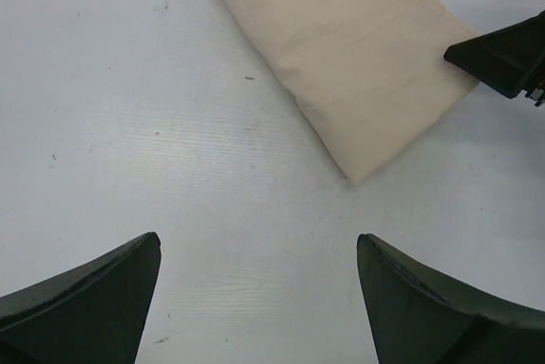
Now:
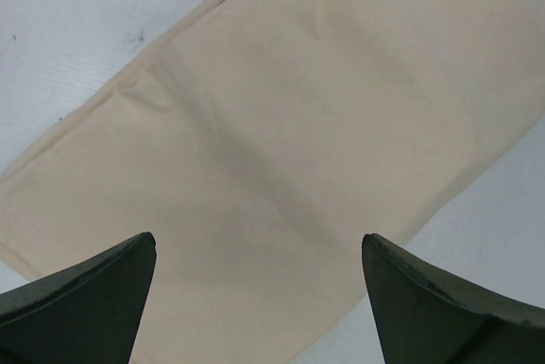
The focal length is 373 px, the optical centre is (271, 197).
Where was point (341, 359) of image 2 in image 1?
[351, 266]
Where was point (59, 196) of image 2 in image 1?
[109, 124]
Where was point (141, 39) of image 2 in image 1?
[166, 7]
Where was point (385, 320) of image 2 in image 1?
on the gripper
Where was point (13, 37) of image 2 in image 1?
[78, 13]
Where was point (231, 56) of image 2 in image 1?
[230, 5]
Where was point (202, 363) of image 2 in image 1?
[226, 266]
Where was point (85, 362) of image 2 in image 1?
on the gripper
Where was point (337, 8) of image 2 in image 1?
out of view
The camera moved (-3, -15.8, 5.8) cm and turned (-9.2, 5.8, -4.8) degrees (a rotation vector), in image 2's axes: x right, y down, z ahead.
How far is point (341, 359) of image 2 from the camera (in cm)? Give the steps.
Match in image 1: (351, 266)
Lens distortion: small
Without the rotation = (351, 266) rotated by (9.2, -5.8, 4.8) degrees = (308, 209)
Shift in y = 209 - 359 = -150 px
Pixels from centre = 209 - 197 = 12 px
Depth = (focal length * move down - pixels from centre * move ahead) / shift = (373 * (-15.8) - 12 * 5.8) / (-150) = (-5893.4 - 69.6) / (-150) = -5963 / (-150) = 39.8 cm
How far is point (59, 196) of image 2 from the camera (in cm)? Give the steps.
Match in image 1: (109, 124)
Lens distortion: small
Without the rotation = (109, 124) rotated by (9.2, -5.8, 4.8) degrees = (62, 37)
Shift in y = 37 - 196 = -159 px
Pixels from centre = 37 - 197 = -160 px
Depth = (focal length * move down - pixels from centre * move ahead) / shift = (373 * (-15.8) - (-160) * 5.8) / (-159) = (-5893.4 - (-928)) / (-159) = -4965.4 / (-159) = 31.2 cm
